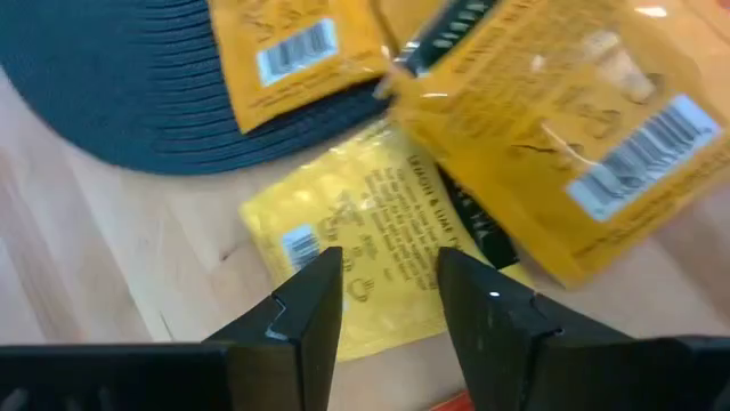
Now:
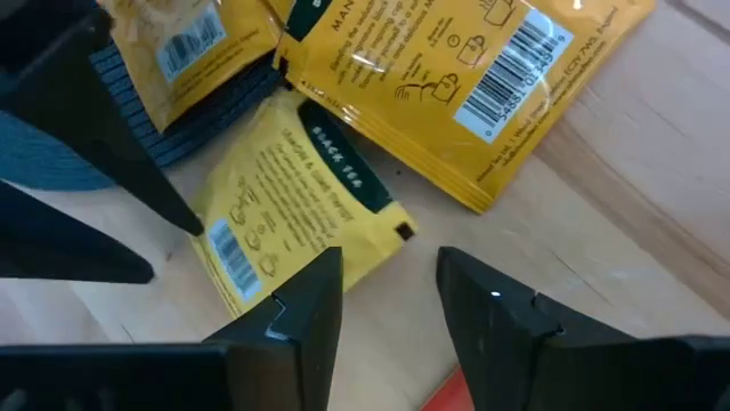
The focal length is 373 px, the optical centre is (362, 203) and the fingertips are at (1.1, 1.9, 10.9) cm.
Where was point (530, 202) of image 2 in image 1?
[634, 286]
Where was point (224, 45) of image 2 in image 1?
[331, 60]
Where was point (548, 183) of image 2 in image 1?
[659, 271]
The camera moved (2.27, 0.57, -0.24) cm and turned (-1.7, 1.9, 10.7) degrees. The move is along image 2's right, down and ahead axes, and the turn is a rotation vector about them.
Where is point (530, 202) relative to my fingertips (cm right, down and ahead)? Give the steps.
Same point in image 1: (634, 286)
Lens distortion: small
Corrected for the turn = (634, 286) rotated by (1.7, -1.9, -10.7) degrees = (624, 223)
Shift in x = 624 - 530 = 94 px
Pixels from centre = 624 - 362 = 262 px
Depth = (focal length * move right - pixels from centre * move ahead) / shift = (373 * 2.27 - 262 * (-0.24)) / 94 = (846.71 - (-62.88)) / 94 = 909.59 / 94 = 9.7 cm
Right of the camera = (x - centre x) * depth / focal length = (530 - 362) * 9.7 / 373 = 4.4 cm
Down from the camera = (y - centre y) * depth / focal length = (202 - 203) * 9.7 / 373 = 0.0 cm
Offset = (right, down, depth) - fingertips = (4.4, 0.0, 9.7) - (1.1, 1.9, 10.9) = (3.3, -1.9, -1.2) cm
Would the fingertips close on that exact spot? no
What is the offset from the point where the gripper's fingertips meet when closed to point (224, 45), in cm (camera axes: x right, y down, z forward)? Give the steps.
Same point in image 1: (331, 60)
Lens distortion: small
Corrected for the turn = (331, 60) rotated by (1.7, -1.9, -10.7) degrees = (291, 56)
Shift in x = 291 - 224 = 67 px
Pixels from centre = 291 - 362 = -71 px
Depth = (focal length * move right - pixels from centre * move ahead) / shift = (373 * 2.27 - (-71) * (-0.24)) / 67 = (846.71 - 17.04) / 67 = 829.67 / 67 = 12.4 cm
Right of the camera = (x - centre x) * depth / focal length = (224 - 362) * 12.4 / 373 = -4.6 cm
Down from the camera = (y - centre y) * depth / focal length = (45 - 203) * 12.4 / 373 = -5.3 cm
Offset = (right, down, depth) - fingertips = (-4.6, -5.3, 12.4) - (1.1, 1.9, 10.9) = (-5.7, -7.2, 1.5) cm
Would the fingertips close on that exact spot? no
